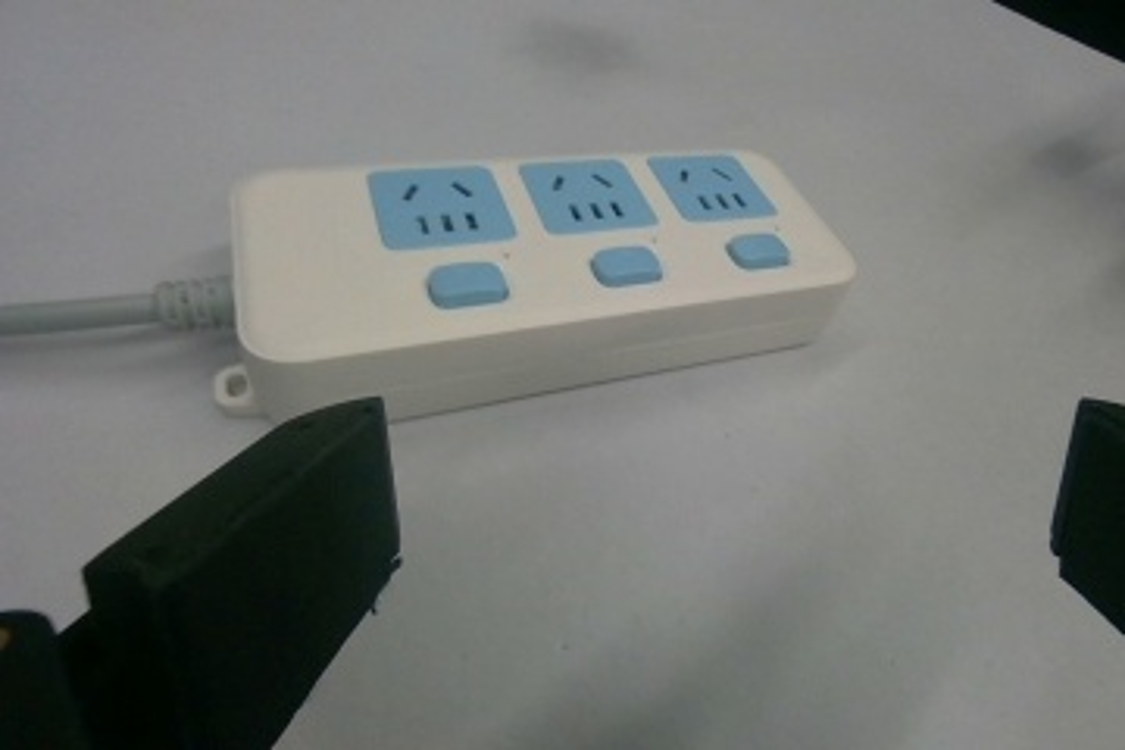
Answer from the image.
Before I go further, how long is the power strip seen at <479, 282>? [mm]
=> It comes to about 162 millimeters.
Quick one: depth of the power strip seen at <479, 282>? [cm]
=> That's 16.5 centimeters.
